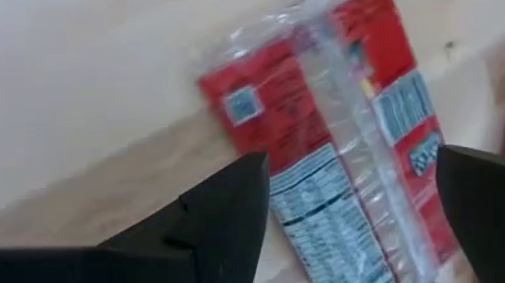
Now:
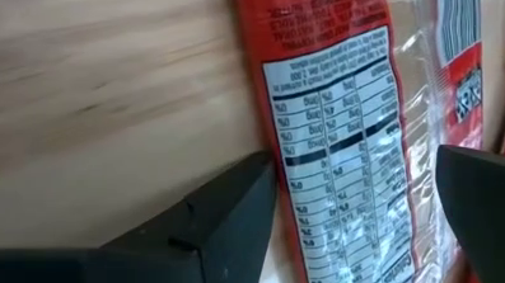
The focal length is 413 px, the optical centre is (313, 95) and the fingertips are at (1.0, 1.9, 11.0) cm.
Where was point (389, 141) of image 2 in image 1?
[347, 204]
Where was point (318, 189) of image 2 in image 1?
[304, 236]
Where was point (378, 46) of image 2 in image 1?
[326, 154]
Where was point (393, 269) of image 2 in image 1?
[373, 275]
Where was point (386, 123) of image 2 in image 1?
[341, 195]
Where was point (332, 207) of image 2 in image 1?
[315, 245]
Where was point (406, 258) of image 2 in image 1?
[383, 268]
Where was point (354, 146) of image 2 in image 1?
[321, 212]
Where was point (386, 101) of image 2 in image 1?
[338, 183]
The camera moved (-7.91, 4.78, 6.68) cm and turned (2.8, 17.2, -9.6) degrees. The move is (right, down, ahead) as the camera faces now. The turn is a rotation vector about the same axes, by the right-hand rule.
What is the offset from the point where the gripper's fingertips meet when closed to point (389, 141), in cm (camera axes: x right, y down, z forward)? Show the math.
In image 1: (347, 204)
Lens distortion: small
Without the rotation = (347, 204) rotated by (-2.8, -17.2, 9.6) degrees = (200, 223)
Shift in x = 200 - 389 = -189 px
Pixels from centre = 200 - 313 = -113 px
Depth = (focal length * move right - pixels from centre * move ahead) / shift = (413 * (-7.91) - (-113) * 6.68) / (-189) = (-3266.83 - (-754.84)) / (-189) = -2511.99 / (-189) = 13.3 cm
Right of the camera = (x - centre x) * depth / focal length = (389 - 313) * 13.3 / 413 = 2.4 cm
Down from the camera = (y - centre y) * depth / focal length = (141 - 95) * 13.3 / 413 = 1.5 cm
From the fingertips = (right, down, depth) - fingertips = (2.4, 1.5, 13.3) - (1.0, 1.9, 11.0) = (1.4, -0.4, 2.3) cm
Between the fingers? no
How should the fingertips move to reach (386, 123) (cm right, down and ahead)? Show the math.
In image 1: (341, 195)
Lens distortion: small
Without the rotation = (341, 195) rotated by (-2.8, -17.2, 9.6) degrees = (195, 213)
Shift in x = 195 - 386 = -191 px
Pixels from centre = 195 - 313 = -118 px
Depth = (focal length * move right - pixels from centre * move ahead) / shift = (413 * (-7.91) - (-118) * 6.68) / (-191) = (-3266.83 - (-788.24)) / (-191) = -2478.59 / (-191) = 13.0 cm
Right of the camera = (x - centre x) * depth / focal length = (386 - 313) * 13.0 / 413 = 2.3 cm
Down from the camera = (y - centre y) * depth / focal length = (123 - 95) * 13.0 / 413 = 0.9 cm
From the fingertips = (right, down, depth) - fingertips = (2.3, 0.9, 13.0) - (1.0, 1.9, 11.0) = (1.3, -1.0, 2.0) cm
Between the fingers? no
